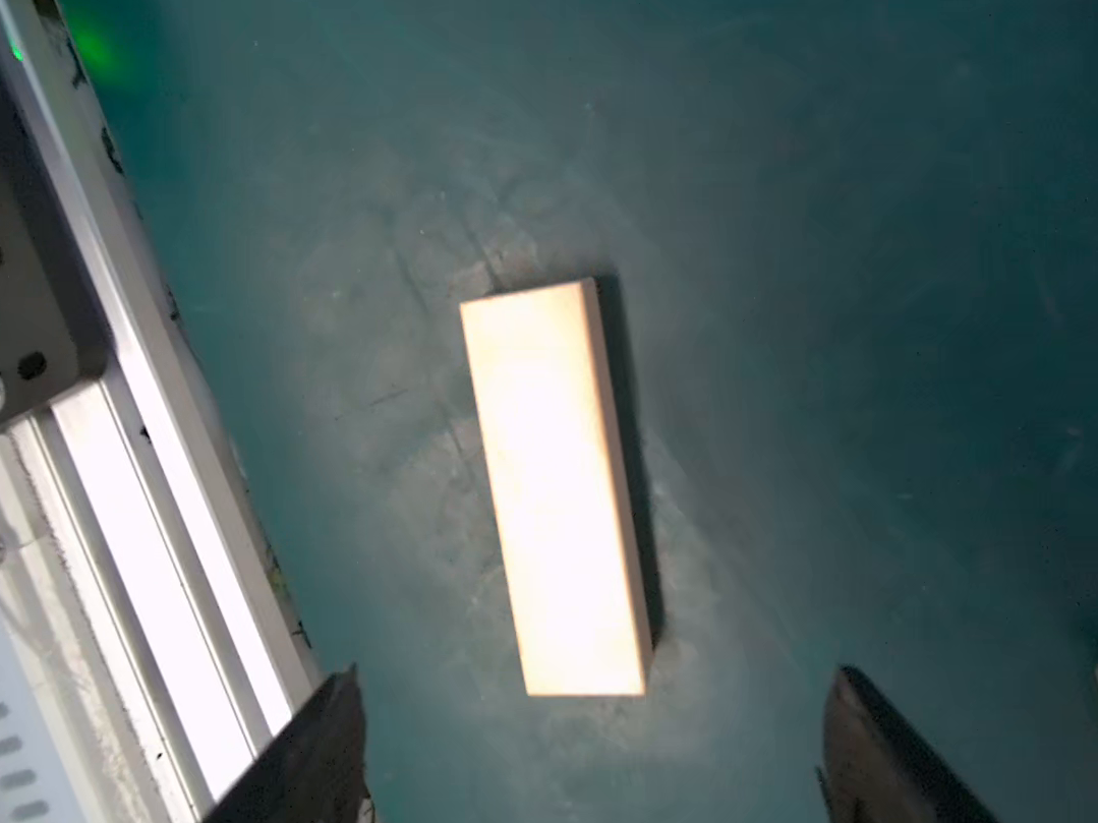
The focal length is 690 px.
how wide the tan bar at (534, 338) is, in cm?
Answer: Roughly 3.2 centimeters.
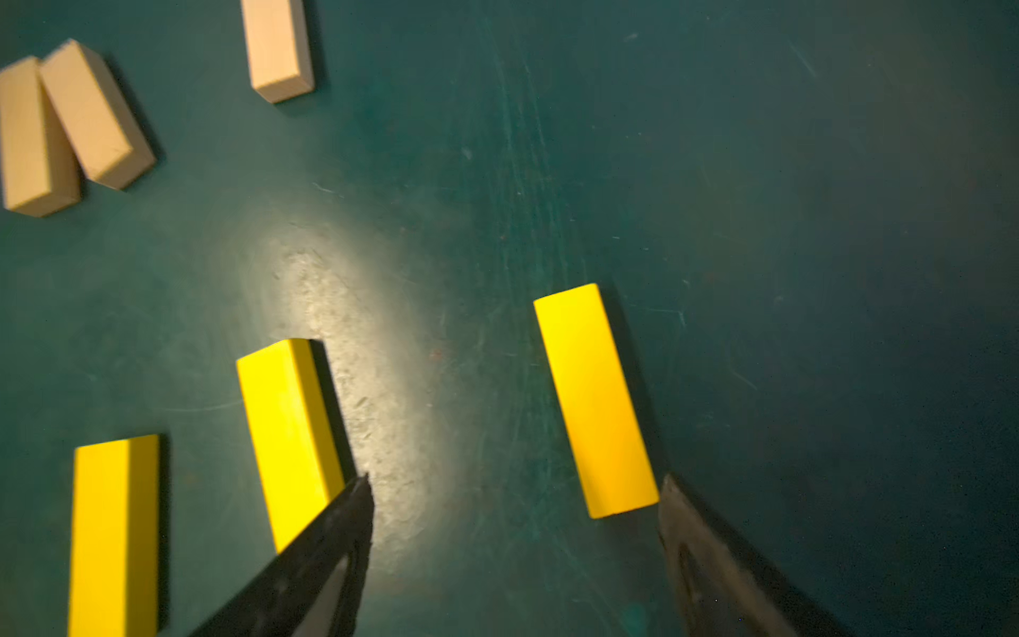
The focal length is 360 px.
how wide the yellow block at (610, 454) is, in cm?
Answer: Roughly 2.9 centimeters.
